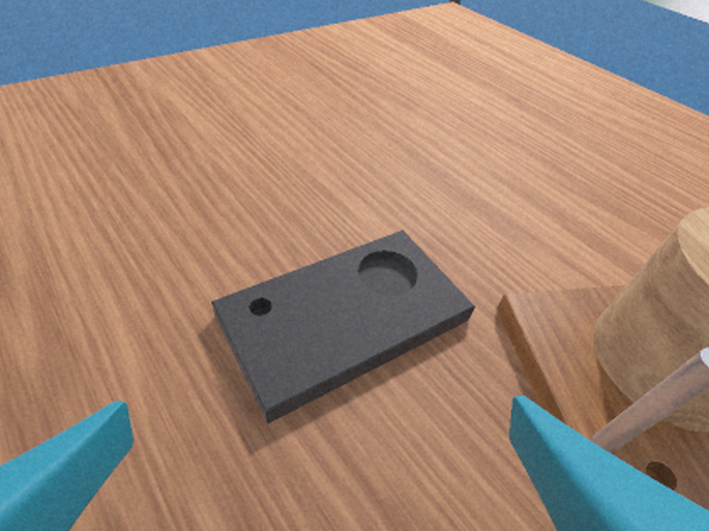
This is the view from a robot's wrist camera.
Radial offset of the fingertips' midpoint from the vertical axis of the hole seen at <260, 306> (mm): 59
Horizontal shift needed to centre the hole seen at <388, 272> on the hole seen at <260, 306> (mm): 52
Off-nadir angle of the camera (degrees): 43
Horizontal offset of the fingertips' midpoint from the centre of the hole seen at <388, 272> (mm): 78
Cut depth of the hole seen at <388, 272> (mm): 5
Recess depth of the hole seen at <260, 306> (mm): 6
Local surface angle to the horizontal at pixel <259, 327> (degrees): 0
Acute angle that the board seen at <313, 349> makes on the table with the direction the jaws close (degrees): 31
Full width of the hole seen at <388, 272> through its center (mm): 24
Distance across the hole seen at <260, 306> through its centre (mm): 8
